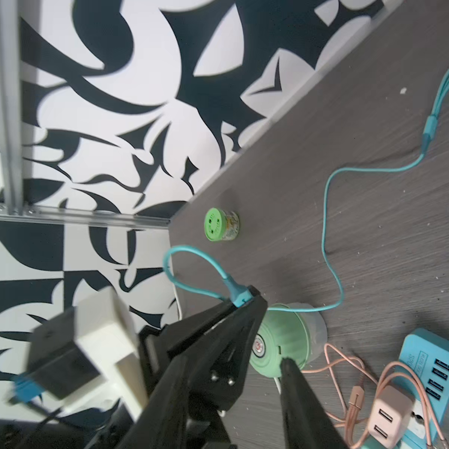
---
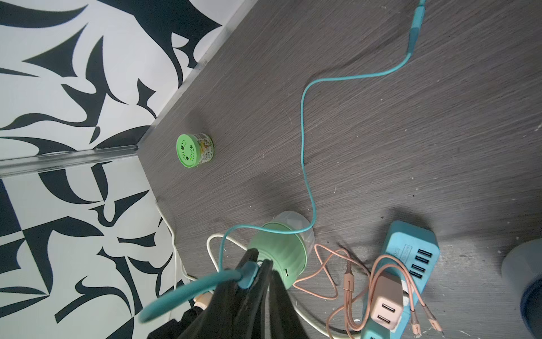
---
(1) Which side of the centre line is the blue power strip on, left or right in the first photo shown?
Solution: right
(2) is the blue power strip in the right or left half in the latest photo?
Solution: right
